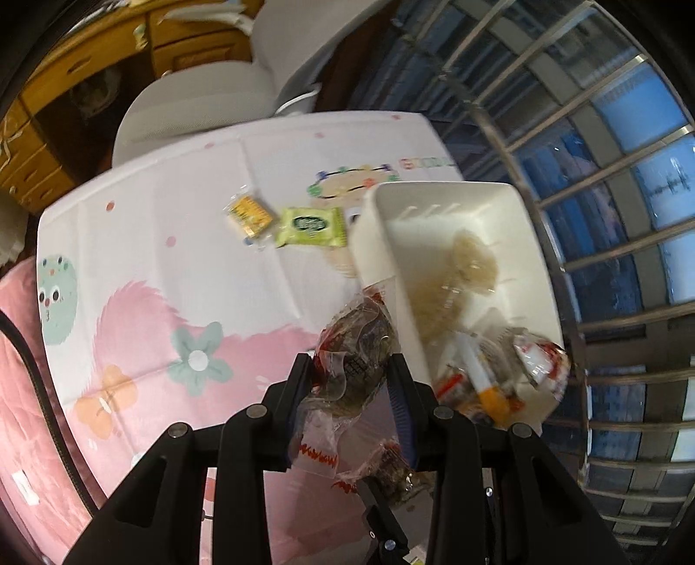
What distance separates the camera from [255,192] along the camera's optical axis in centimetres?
28.1

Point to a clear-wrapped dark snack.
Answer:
(354,348)

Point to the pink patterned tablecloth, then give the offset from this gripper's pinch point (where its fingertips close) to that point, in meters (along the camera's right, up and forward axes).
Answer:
(143,270), offset (-0.217, 0.061, 0.097)

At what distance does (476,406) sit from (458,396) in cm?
3.5

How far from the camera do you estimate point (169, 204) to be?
24.6 cm

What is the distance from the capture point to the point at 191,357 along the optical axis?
232 mm

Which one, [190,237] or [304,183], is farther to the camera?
[304,183]

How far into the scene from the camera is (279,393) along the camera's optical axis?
8.8 cm

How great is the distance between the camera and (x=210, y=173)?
10.53 inches

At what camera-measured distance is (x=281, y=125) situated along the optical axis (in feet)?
1.006

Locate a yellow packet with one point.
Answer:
[250,215]

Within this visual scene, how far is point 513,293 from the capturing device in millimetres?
353

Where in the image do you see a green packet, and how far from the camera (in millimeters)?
[313, 226], 279 millimeters

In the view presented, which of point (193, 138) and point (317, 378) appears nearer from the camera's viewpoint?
point (317, 378)

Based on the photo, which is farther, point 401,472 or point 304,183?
point 304,183

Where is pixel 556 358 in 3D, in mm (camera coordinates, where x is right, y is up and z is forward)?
(269, -81, 256)

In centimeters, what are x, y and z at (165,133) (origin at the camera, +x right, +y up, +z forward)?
(-23.7, 21.2, 24.3)

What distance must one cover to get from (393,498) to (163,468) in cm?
14.5

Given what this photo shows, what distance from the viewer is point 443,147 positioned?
397mm

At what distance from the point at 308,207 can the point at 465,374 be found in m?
0.276

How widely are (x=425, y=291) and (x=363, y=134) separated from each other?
0.802ft
